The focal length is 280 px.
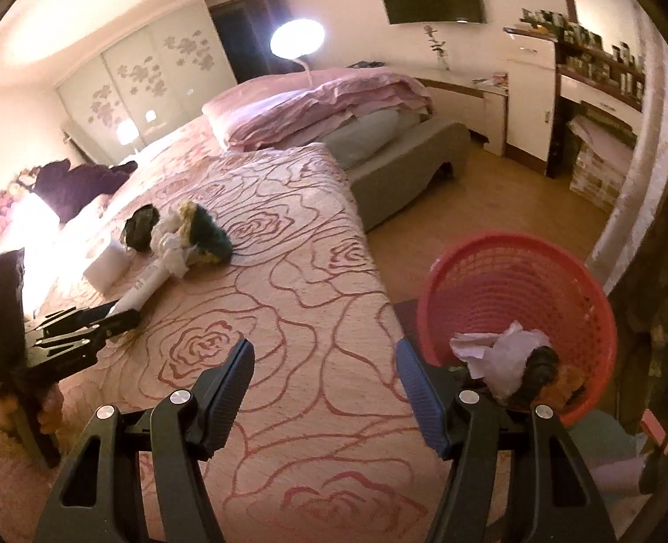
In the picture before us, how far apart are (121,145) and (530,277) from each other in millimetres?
4202

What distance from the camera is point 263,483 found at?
4.63 inches

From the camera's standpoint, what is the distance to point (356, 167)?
3.213 ft

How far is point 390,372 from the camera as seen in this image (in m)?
0.15

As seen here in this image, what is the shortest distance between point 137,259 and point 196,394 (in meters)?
0.31

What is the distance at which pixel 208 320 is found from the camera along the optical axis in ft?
0.68

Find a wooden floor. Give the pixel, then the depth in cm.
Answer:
(484,196), 112.4 cm

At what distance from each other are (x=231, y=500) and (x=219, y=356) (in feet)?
0.34

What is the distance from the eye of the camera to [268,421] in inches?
5.68

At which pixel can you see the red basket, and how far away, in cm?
(515, 294), 27.9 cm

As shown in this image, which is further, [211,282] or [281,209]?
[281,209]

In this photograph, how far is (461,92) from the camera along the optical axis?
4.224 ft

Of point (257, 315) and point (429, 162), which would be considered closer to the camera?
point (257, 315)

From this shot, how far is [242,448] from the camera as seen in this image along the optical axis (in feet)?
0.44

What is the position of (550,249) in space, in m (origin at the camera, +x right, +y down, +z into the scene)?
(0.234, -0.024, 0.230)

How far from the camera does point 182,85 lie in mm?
2609

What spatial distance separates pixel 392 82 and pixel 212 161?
0.83 meters

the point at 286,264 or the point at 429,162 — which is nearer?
the point at 286,264

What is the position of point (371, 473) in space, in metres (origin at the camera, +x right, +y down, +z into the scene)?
(0.021, 0.105, 0.114)
